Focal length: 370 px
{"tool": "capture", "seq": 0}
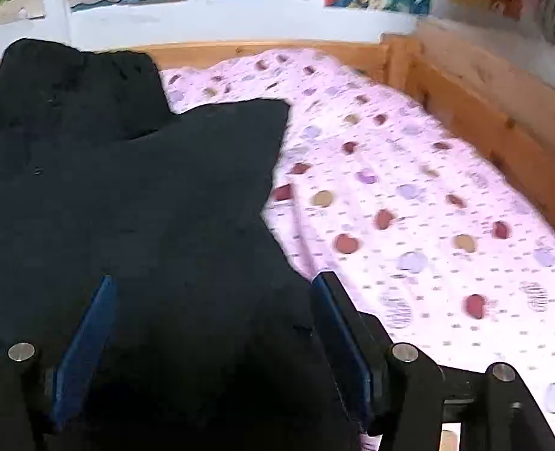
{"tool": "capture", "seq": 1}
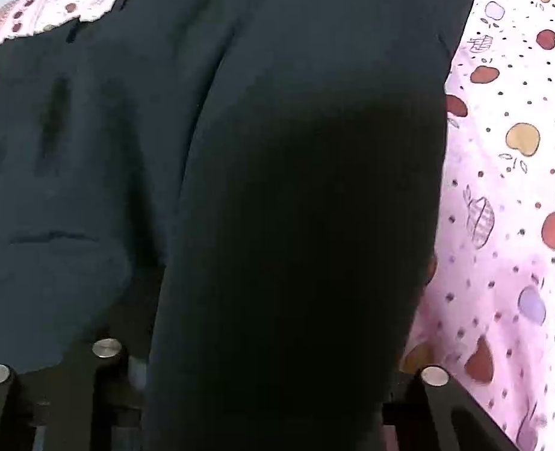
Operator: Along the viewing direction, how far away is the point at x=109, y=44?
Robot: About 6.7 inches.
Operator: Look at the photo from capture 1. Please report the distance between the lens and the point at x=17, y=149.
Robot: Roughly 6.0 inches.
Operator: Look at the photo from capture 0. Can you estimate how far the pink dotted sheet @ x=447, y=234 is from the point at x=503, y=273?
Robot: That's roughly 2.1 inches.
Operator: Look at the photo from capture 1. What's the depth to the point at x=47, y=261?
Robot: Looks like 5.1 inches.
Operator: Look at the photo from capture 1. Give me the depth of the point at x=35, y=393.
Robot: Around 2.5 inches.
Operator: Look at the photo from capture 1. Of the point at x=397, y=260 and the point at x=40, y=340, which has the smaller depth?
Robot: It's the point at x=397, y=260.
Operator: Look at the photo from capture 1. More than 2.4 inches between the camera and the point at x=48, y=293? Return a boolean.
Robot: True
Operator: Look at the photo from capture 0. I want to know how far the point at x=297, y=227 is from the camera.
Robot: Roughly 10.8 inches from the viewpoint.
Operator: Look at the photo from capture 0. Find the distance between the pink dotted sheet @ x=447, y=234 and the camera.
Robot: That's 10.2 inches.
